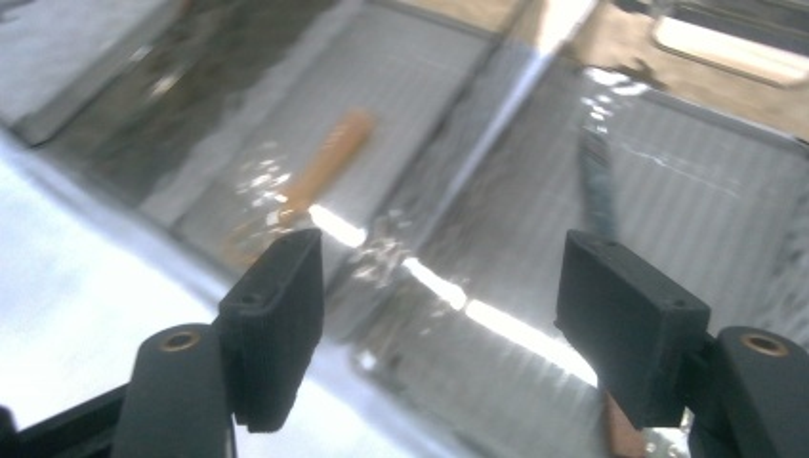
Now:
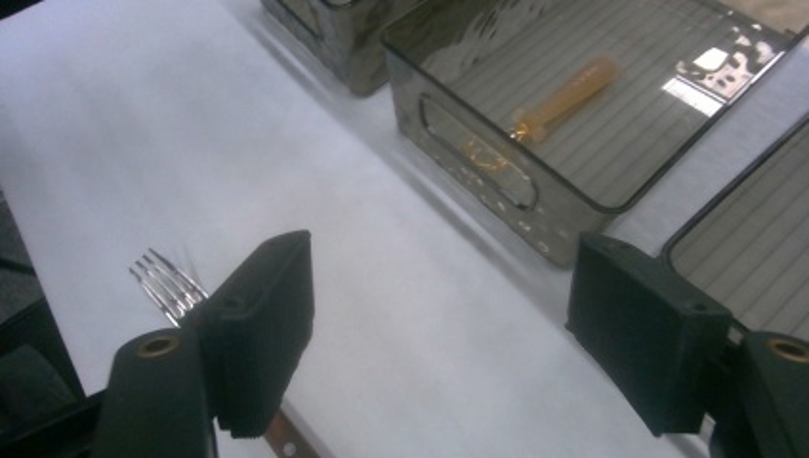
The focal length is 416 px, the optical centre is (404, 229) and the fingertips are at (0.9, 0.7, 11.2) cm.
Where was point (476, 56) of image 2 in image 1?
[243, 134]
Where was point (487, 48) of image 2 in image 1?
[252, 123]
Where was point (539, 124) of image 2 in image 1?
[303, 196]
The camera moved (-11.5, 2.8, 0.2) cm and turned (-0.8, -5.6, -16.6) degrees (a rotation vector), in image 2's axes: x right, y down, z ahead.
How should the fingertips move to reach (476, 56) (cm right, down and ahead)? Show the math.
In image 1: (243, 134)
Lens distortion: small
With the camera's turn undone = (243, 134) rotated by (0.8, 5.6, 16.6) degrees = (320, 95)
Shift in x = 320 - 476 = -156 px
Pixels from centre = 320 - 404 = -84 px
Depth = (focal length * move right - pixels from centre * move ahead) / shift = (416 * (-11.5) - (-84) * 0.2) / (-156) = (-4784 - (-16.8)) / (-156) = -4767.2 / (-156) = 30.6 cm
Right of the camera = (x - centre x) * depth / focal length = (476 - 404) * 30.6 / 416 = 5.3 cm
Down from the camera = (y - centre y) * depth / focal length = (56 - 229) * 30.6 / 416 = -12.7 cm
Offset = (right, down, depth) - fingertips = (5.3, -12.7, 30.6) - (0.9, 0.7, 11.2) = (4.4, -13.4, 19.4) cm
Would closing now pinch that exact spot? no
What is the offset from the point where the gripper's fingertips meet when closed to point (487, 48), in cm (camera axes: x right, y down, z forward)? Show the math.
In image 1: (252, 123)
Lens distortion: small
With the camera's turn undone = (252, 123) rotated by (0.8, 5.6, 16.6) degrees = (332, 87)
Shift in x = 332 - 487 = -155 px
Pixels from centre = 332 - 404 = -72 px
Depth = (focal length * move right - pixels from centre * move ahead) / shift = (416 * (-11.5) - (-72) * 0.2) / (-155) = (-4784 - (-14.4)) / (-155) = -4769.6 / (-155) = 30.8 cm
Right of the camera = (x - centre x) * depth / focal length = (487 - 404) * 30.8 / 416 = 6.1 cm
Down from the camera = (y - centre y) * depth / focal length = (48 - 229) * 30.8 / 416 = -13.4 cm
Offset = (right, down, depth) - fingertips = (6.1, -13.4, 30.8) - (0.9, 0.7, 11.2) = (5.2, -14.1, 19.6) cm
Would closing now pinch that exact spot? no
